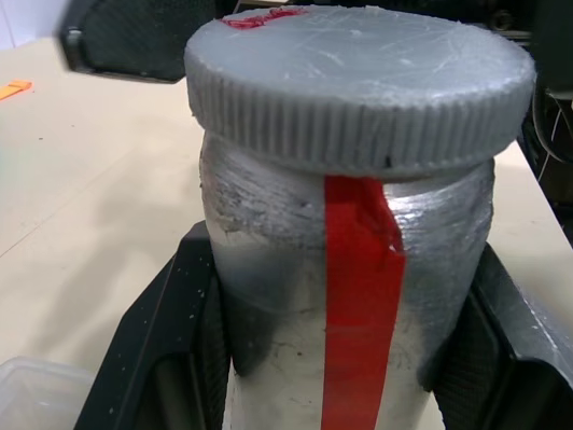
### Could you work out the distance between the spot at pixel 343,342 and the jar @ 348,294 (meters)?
0.009 m

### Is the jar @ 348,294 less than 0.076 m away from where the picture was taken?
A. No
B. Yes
B. Yes

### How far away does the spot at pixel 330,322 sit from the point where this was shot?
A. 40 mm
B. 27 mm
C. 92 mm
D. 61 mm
D. 61 mm

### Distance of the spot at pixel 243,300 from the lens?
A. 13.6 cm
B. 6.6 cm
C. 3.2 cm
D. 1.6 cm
B. 6.6 cm

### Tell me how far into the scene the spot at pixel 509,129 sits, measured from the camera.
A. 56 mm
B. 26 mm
A. 56 mm

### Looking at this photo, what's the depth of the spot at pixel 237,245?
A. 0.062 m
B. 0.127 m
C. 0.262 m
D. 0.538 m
A. 0.062 m

